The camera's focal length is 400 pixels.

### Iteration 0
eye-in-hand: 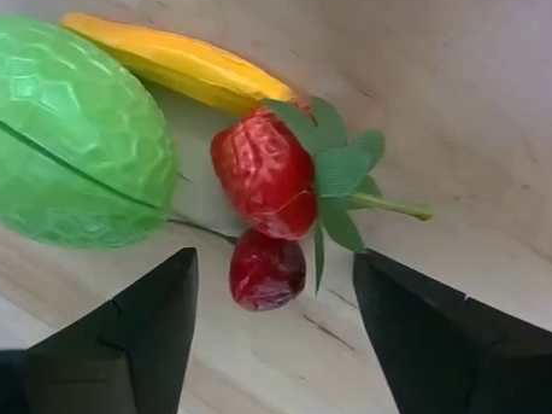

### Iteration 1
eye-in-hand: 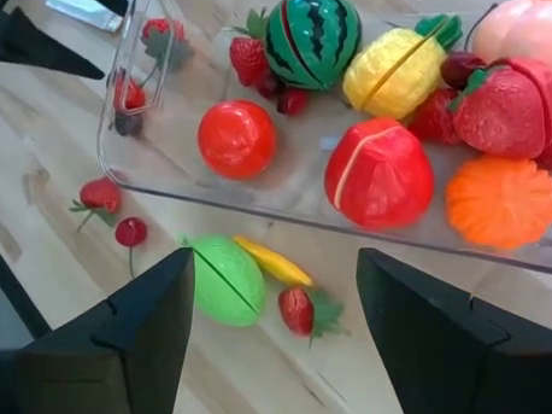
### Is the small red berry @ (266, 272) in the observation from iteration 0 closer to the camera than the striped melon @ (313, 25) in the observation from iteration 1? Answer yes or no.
Yes.

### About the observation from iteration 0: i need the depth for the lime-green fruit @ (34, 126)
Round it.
8 cm.


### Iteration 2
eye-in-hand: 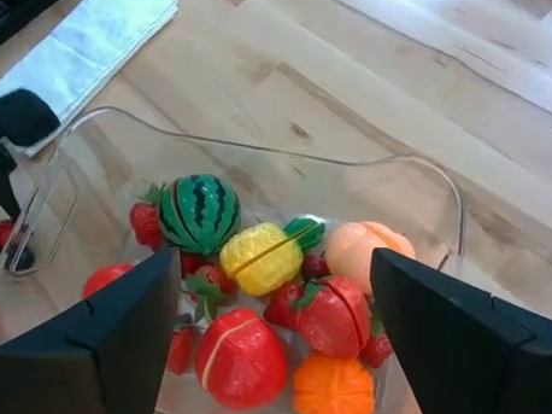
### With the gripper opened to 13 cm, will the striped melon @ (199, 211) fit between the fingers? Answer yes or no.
Yes.

